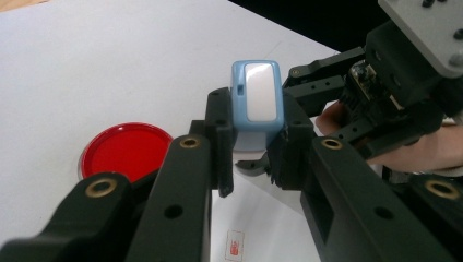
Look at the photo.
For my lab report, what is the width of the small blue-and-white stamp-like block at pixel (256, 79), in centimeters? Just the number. 1.8
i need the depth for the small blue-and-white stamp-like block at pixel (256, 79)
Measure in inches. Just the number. 3.6
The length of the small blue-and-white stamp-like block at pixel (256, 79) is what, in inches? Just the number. 1.6
